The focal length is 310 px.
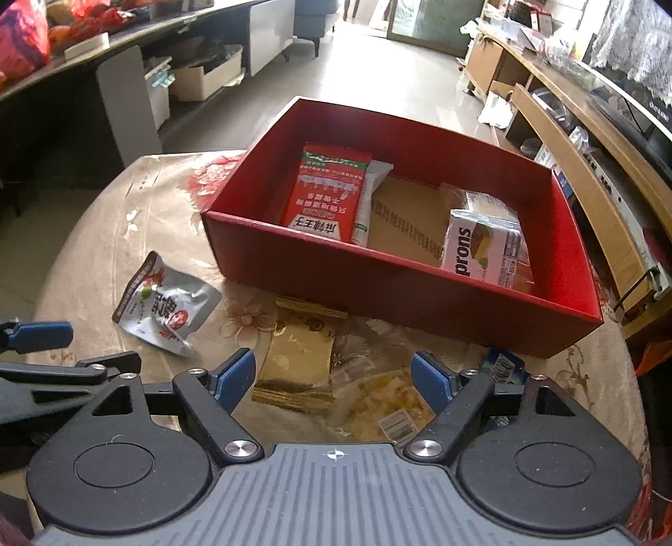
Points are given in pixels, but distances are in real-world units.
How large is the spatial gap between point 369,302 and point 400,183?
0.16m

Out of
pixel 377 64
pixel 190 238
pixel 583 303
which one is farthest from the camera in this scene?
pixel 377 64

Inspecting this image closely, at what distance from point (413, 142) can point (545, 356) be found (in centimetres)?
22.9

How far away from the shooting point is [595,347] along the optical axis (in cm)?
22.2

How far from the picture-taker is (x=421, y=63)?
4.963ft

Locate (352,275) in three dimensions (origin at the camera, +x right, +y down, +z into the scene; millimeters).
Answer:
(9, -5, 183)

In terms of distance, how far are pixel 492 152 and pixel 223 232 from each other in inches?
10.02

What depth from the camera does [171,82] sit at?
49.9cm

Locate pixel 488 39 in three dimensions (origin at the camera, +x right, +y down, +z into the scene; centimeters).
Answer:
(64.8, -104.2, 90.7)

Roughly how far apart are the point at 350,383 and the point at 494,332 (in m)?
0.11

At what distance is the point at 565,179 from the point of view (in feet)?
1.75

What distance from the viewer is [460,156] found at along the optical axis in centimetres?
27.3

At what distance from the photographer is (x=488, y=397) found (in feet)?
0.26

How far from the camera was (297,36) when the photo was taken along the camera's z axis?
3.963 feet

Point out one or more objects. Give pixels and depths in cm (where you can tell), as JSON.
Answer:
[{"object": "yellow clear-wrapped snack", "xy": [391, 399]}, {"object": "red snack pack", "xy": [326, 193], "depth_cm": 24.1}, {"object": "dark counter", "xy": [134, 33]}, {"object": "table", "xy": [84, 235], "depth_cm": 23.5}, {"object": "crumpled silver pouch", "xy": [166, 307], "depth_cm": 19.2}, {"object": "blue packet", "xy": [504, 366], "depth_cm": 20.0}]

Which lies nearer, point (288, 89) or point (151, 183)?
point (151, 183)

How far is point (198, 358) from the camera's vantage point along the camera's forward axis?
193 mm

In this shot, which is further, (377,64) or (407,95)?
(377,64)
